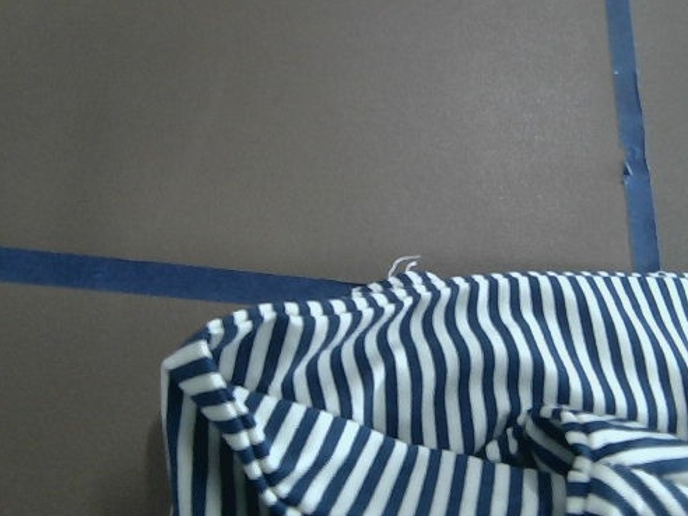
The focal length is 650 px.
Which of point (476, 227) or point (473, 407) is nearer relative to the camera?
point (473, 407)

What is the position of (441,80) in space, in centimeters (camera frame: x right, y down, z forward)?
(3.3, -6.0, 21.9)

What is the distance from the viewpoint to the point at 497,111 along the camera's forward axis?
0.217 metres

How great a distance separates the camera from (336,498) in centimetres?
15.0

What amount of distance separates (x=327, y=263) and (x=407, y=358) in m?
0.041

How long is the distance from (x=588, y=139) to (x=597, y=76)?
0.026 metres

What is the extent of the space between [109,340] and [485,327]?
4.05 inches

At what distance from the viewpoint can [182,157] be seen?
20.1 cm

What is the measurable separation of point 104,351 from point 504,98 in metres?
0.149

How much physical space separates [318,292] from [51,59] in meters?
0.111

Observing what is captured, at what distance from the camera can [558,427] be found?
0.527 ft

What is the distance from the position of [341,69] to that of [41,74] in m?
0.093

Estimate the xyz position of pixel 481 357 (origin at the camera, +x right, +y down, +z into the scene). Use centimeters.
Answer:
(3.7, 2.6, 17.1)

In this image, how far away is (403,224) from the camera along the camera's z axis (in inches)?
7.91

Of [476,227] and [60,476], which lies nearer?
[60,476]

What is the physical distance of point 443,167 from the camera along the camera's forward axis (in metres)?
0.209

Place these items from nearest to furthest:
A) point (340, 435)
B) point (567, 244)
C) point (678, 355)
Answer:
point (340, 435)
point (678, 355)
point (567, 244)

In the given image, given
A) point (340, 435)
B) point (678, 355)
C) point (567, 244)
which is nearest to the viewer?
point (340, 435)

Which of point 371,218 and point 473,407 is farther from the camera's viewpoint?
point 371,218

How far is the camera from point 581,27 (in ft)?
0.762

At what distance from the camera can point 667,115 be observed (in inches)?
8.82

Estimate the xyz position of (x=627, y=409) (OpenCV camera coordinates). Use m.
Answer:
(0.076, 0.041, 0.172)

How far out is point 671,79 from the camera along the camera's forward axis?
22.9 centimetres
